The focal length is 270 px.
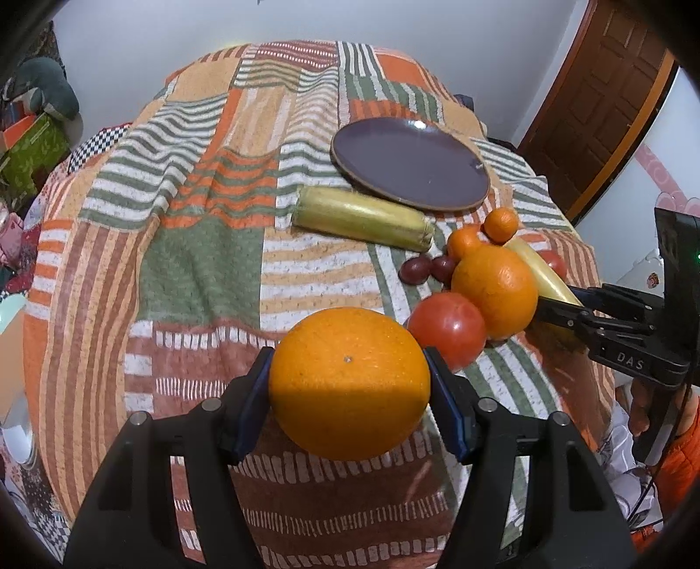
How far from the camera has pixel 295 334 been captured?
0.315 feet

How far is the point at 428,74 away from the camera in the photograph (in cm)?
53.0

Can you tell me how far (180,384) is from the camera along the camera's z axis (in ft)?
0.425

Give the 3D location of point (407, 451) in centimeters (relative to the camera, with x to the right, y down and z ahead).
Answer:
(3.0, 9.0, 12.2)

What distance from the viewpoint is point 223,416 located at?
0.068m

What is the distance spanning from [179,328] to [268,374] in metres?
0.093

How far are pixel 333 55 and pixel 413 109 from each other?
0.256m

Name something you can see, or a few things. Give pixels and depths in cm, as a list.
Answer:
- purple plate [411, 164]: 29.1 cm
- banana [540, 271]: 17.4 cm
- counter [197, 271]: 16.2 cm
- tomato [449, 328]: 13.8 cm

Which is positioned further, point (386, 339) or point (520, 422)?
point (386, 339)

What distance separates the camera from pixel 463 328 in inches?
5.43

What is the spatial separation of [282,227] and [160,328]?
127 mm

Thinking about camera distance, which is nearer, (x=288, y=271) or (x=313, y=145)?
(x=288, y=271)

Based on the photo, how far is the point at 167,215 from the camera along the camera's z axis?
198 millimetres

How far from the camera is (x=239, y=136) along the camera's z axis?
269 millimetres

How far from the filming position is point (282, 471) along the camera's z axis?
10.7 cm

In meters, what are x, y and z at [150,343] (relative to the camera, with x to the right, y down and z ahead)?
(-0.125, 0.038, 0.130)

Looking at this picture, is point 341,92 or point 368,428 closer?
point 368,428

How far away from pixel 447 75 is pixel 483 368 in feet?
5.643
